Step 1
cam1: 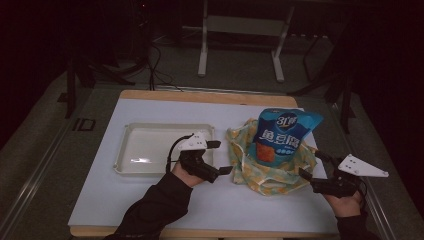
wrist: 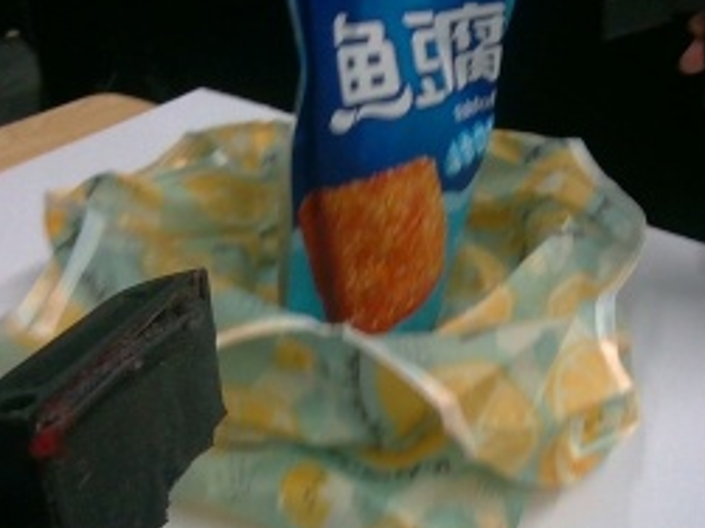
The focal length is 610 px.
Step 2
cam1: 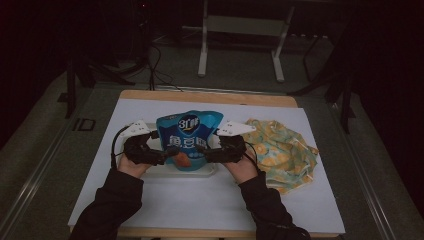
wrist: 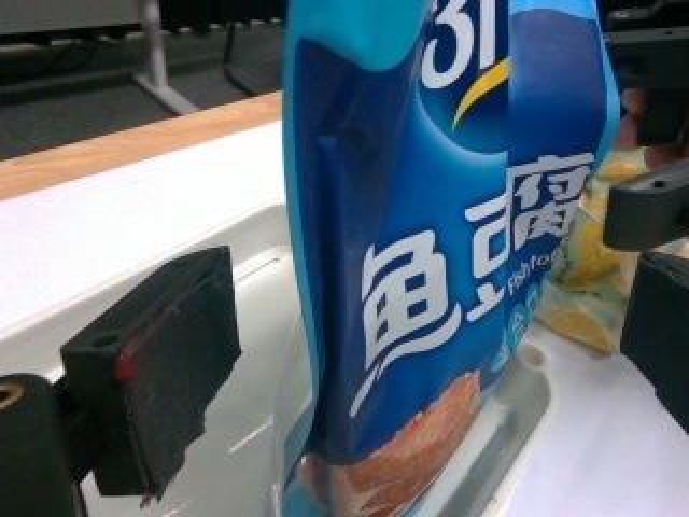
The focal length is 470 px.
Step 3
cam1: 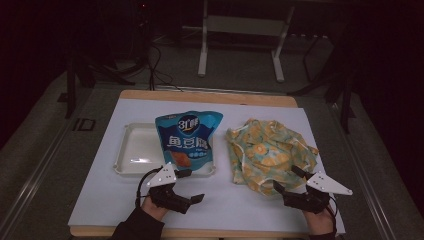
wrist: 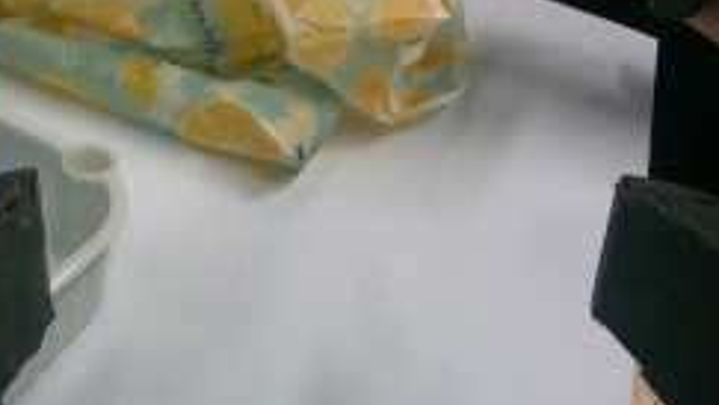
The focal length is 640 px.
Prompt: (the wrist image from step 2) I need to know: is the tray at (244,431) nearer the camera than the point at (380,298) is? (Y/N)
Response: N.

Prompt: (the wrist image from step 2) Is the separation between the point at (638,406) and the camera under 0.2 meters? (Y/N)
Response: N.

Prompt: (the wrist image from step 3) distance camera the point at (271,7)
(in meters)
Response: 0.230 meters or so.

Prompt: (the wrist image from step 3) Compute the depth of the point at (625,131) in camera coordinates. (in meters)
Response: Somewhere near 0.368 meters.

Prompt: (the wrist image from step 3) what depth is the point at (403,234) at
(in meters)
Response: 0.253 meters from the camera.

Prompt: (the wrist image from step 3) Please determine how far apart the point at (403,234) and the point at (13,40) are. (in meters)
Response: Straight line: 0.177 meters.

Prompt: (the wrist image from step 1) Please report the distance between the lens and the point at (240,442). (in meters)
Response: Its depth is about 0.232 meters.

